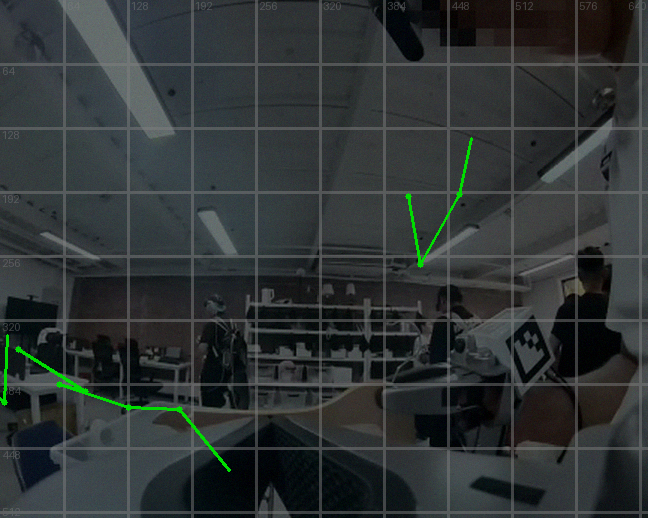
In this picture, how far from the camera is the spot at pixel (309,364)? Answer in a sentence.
Relative to the camera, the spot at pixel (309,364) sits at a depth of 338 centimeters.
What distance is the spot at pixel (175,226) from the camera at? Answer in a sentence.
From where the picture was taken, the spot at pixel (175,226) is about 276 centimeters away.
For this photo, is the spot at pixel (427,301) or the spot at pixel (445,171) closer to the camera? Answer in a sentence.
In the depth comparison of the spot at pixel (427,301) and the spot at pixel (445,171), the closer one is the spot at pixel (445,171).
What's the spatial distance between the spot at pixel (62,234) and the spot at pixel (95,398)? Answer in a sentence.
From the spot at pixel (62,234) to the spot at pixel (95,398) it is 291 centimeters.
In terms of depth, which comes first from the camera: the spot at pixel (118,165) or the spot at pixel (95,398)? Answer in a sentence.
Of the spot at pixel (118,165) and the spot at pixel (95,398), the one in front from the camera's view is the spot at pixel (118,165).
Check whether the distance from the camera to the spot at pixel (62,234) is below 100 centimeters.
no
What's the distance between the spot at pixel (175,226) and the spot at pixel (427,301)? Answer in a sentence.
The spot at pixel (175,226) and the spot at pixel (427,301) sit about 476 centimeters from each other.
